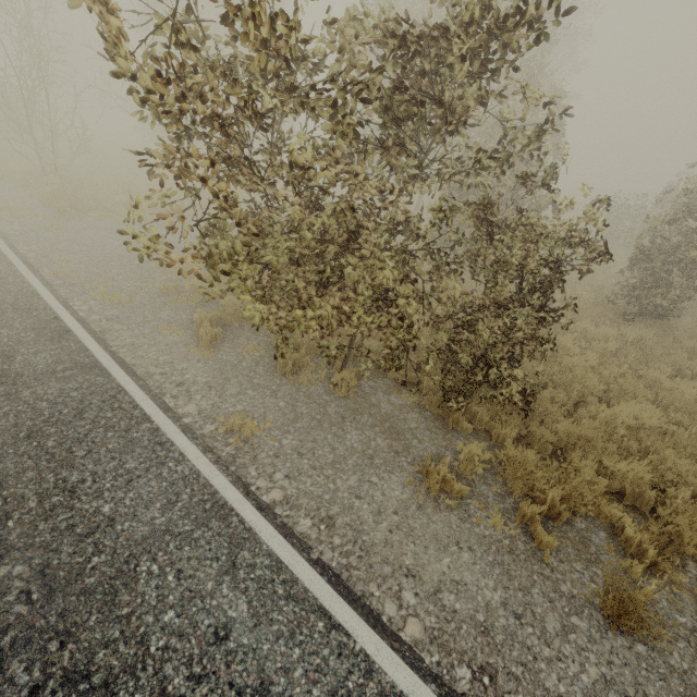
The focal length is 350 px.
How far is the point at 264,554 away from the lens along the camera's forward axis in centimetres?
353

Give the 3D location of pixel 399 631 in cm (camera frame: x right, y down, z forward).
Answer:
(47, 265, 327)

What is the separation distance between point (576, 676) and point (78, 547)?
15.7 feet

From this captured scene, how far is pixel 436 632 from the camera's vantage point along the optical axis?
3320 mm

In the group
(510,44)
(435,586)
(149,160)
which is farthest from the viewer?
(149,160)

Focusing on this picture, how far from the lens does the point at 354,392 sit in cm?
617

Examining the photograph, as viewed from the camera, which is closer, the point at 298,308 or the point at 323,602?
the point at 323,602

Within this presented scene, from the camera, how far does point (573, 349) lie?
811cm

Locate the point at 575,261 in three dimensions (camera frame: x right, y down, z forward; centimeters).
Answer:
(982, -374, 1507)

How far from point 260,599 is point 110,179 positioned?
19625 millimetres

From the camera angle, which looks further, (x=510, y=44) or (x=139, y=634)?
(x=510, y=44)

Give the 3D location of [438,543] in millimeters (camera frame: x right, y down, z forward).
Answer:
(1049, 2283, 4070)

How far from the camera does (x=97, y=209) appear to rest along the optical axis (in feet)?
42.2

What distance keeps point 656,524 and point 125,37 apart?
741 centimetres

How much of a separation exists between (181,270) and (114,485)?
2.53m

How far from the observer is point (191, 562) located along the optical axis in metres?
3.34

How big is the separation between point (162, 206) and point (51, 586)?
3530 millimetres

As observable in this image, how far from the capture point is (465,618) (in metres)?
3.47

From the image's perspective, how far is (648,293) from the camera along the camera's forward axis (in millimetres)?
10023

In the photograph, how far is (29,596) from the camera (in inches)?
115

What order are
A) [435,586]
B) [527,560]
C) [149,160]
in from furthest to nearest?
[149,160], [527,560], [435,586]

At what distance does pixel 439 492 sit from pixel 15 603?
430 cm

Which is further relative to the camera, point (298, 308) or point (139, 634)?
point (298, 308)
